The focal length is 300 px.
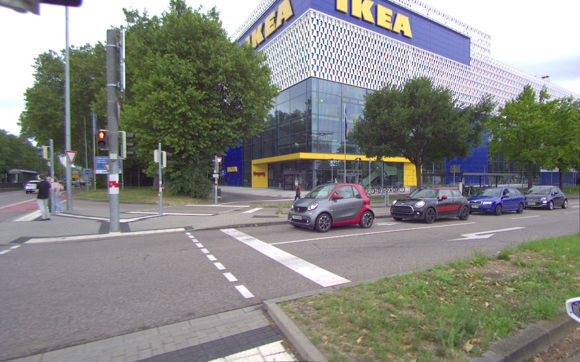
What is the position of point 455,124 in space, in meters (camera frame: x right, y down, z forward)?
(12.94, -4.45, 23.48)

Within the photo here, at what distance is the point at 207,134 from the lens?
24.8 meters

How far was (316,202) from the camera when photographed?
9.26 metres

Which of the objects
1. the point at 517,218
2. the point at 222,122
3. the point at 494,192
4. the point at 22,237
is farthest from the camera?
the point at 222,122

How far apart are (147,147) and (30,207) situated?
9105 mm

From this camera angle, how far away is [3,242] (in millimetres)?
7593

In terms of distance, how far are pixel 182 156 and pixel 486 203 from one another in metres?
22.4

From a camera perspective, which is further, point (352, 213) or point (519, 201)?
point (519, 201)

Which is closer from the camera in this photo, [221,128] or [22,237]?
[22,237]

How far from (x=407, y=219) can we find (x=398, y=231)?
381cm

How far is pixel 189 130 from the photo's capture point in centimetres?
2322

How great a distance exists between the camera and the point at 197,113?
23380mm

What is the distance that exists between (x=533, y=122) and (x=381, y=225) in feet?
126

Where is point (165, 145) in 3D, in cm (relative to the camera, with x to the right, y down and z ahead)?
(-1096, -312, 2579)

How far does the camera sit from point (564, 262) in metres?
5.46

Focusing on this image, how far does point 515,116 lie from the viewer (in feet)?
126

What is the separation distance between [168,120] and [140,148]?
3.56 m

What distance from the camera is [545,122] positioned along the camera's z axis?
38.8 metres

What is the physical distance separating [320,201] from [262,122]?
1882 cm

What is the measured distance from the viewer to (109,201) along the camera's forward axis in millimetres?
22978

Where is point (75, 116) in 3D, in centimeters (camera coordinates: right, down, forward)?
(-3353, -994, 4607)

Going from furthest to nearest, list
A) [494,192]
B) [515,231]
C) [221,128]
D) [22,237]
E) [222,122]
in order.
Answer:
1. [222,122]
2. [221,128]
3. [494,192]
4. [515,231]
5. [22,237]

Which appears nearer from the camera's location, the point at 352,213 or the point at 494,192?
the point at 352,213
